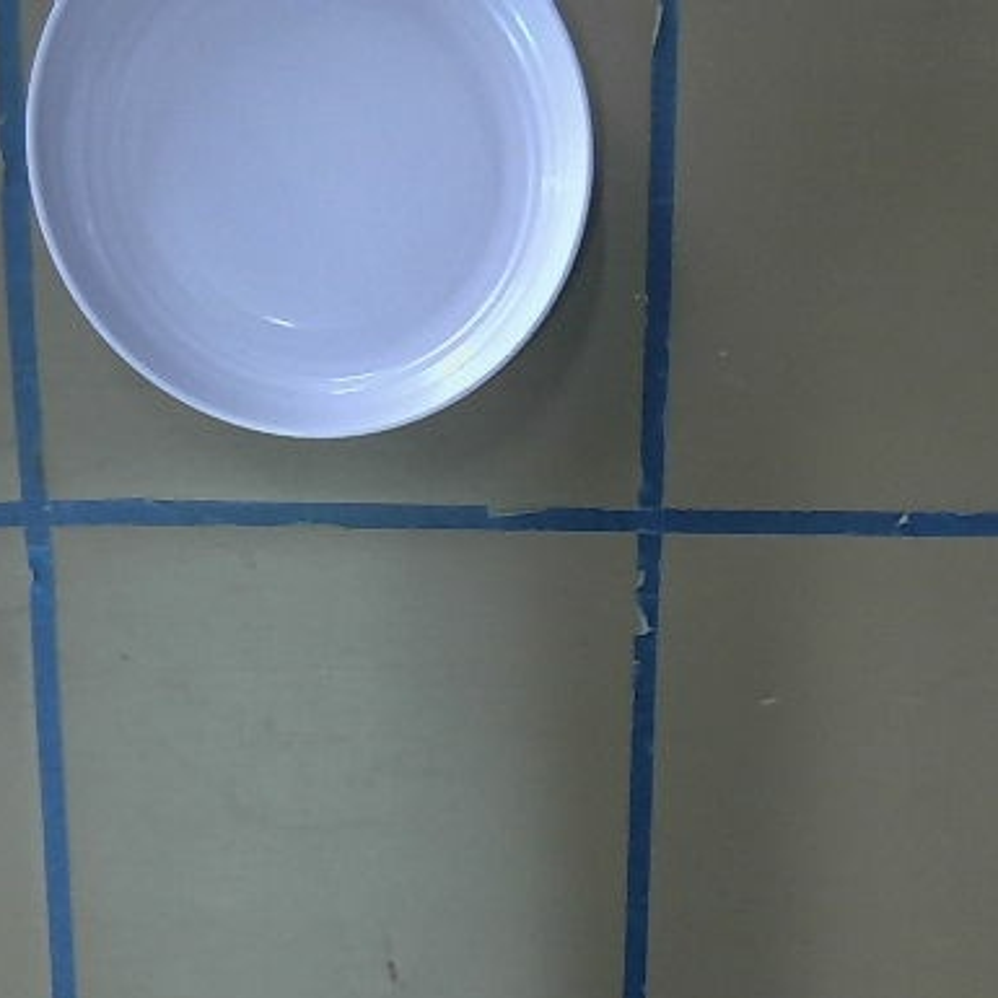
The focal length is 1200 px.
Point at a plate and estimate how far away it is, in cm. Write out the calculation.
Pixel: (314, 206)
Opposite edges: (40, 219), (584, 219)
Size in pixels = 584 - 40 = 544 px
Physical size ≈ 19.5 cm
Distance = focal length * physical size / size in pixels = 1200 * 19.5 / 544 = 43.0 cm
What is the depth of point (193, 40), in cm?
43.9
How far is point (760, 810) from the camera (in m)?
0.506
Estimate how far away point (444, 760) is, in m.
0.498
